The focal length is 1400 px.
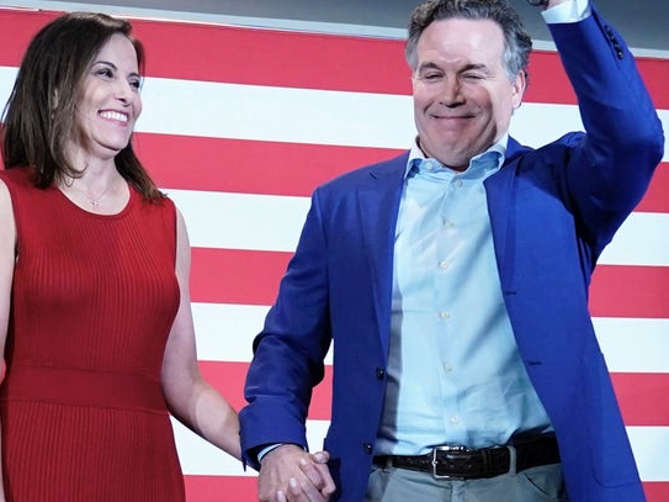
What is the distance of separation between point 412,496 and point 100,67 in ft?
3.12

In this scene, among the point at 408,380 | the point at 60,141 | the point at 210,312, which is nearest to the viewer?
the point at 408,380

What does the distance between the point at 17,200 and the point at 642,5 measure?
2.71m

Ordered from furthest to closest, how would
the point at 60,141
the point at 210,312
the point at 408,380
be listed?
1. the point at 210,312
2. the point at 60,141
3. the point at 408,380

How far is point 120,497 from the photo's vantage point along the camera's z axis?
2176mm

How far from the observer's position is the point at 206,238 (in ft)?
12.6

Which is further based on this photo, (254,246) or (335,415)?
(254,246)

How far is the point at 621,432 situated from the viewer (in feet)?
6.34

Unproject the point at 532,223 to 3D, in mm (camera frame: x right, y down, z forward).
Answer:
(283, -39, 1994)

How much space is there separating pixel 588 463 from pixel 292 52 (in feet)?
7.42

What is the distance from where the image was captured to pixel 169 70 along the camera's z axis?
12.6ft

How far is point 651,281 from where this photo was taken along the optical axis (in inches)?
157

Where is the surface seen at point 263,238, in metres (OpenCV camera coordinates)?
(-0.20, -0.03, 3.86)

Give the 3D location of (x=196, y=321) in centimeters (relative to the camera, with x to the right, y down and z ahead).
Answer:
(-37, 19, 378)

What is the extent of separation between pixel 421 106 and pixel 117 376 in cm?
64

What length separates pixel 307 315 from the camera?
6.94 feet

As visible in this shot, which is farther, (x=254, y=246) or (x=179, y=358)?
(x=254, y=246)

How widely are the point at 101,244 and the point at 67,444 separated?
33 cm

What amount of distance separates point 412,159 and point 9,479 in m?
0.78

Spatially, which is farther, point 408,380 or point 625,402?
point 625,402

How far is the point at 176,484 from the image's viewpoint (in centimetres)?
227

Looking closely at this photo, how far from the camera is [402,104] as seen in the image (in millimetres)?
3964

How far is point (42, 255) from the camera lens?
7.28 feet
